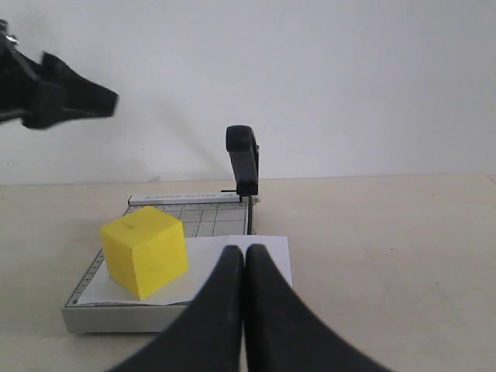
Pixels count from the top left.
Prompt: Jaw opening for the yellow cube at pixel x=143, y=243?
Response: It's about 90 millimeters across.

